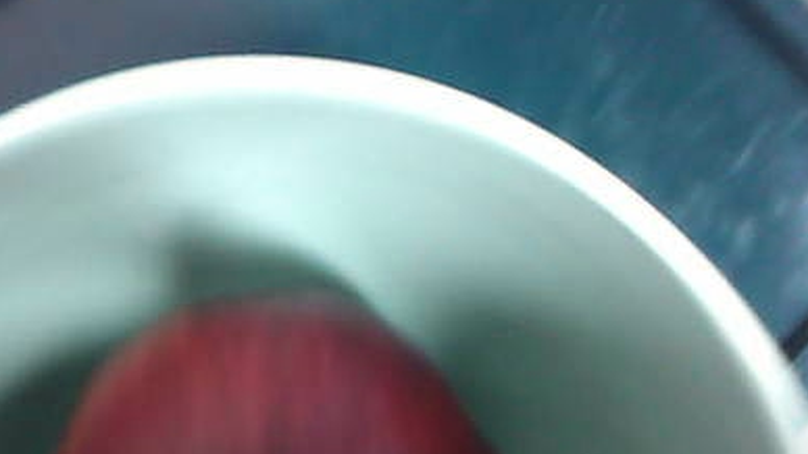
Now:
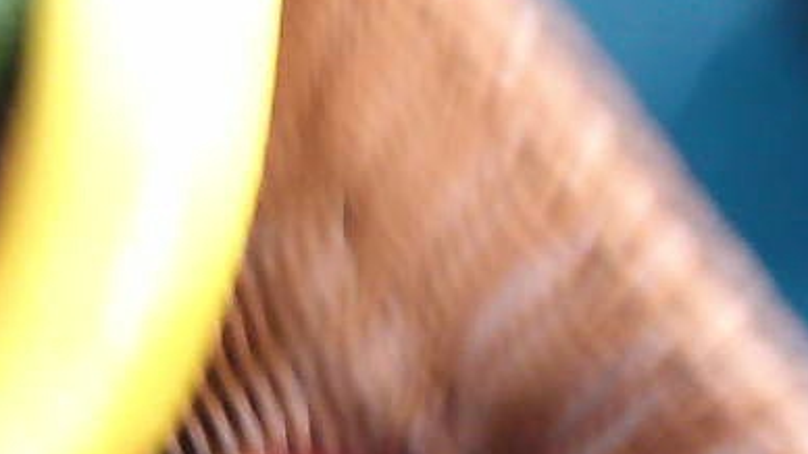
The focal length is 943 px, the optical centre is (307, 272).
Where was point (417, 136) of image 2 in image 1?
out of view
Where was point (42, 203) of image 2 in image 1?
out of view
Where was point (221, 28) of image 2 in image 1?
out of view
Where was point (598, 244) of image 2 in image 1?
out of view
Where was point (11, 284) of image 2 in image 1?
out of view
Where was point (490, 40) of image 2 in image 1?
out of view
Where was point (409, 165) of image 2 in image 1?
out of view
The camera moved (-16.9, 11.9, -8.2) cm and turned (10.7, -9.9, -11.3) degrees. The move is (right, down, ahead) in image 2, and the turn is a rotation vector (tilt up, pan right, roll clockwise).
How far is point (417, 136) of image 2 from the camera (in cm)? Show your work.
In image 1: out of view, so can't triangulate
Depth: about 17.7 cm
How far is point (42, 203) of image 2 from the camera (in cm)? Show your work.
In image 1: out of view, so can't triangulate
Depth: about 15.9 cm
